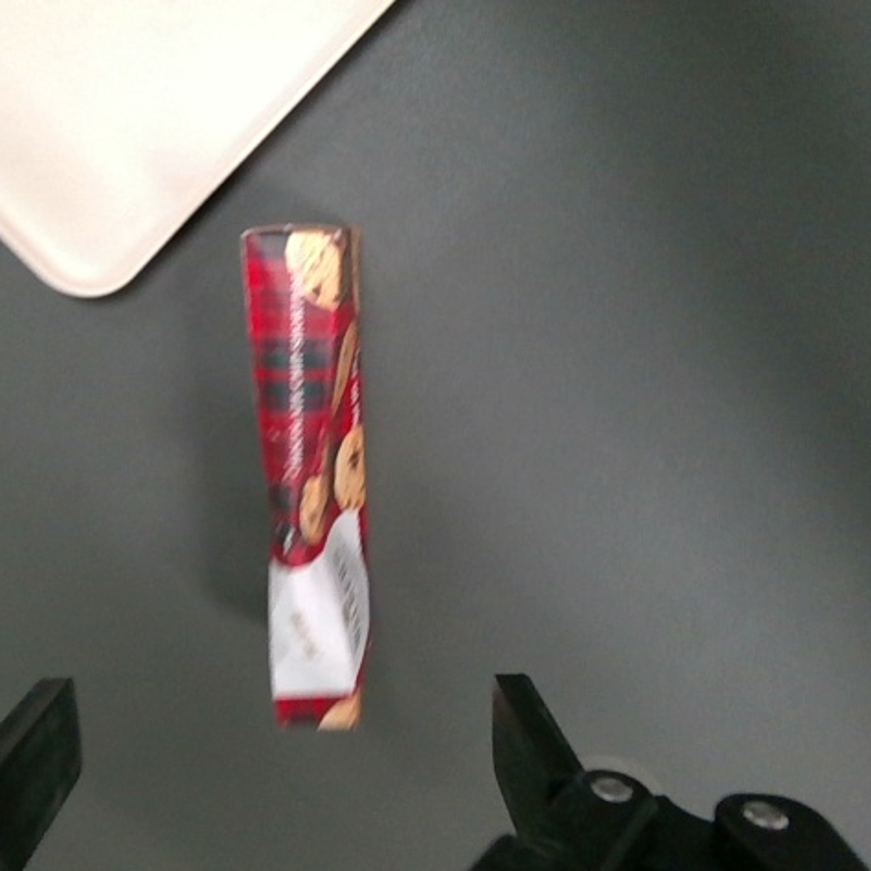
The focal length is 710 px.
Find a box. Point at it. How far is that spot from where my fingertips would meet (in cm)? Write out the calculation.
Where the fingertips would meet: at (279, 679), depth ≈ 16.3 cm
Box: at (311, 462), depth ≈ 31.0 cm
Forward = object depth − fingertip depth = 31.0 − 16.3 = 14.7 cm
Right of the fingertips ≈ 0.3 cm
Down from the fingertips ≈ -4.7 cm
Distance = √(forward² + right² + down²) = √(14.7² + 0.3² + (-4.7)²) = 15.4 cm
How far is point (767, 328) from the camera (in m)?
0.376
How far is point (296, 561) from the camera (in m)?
0.313
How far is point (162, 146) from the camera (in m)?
0.367
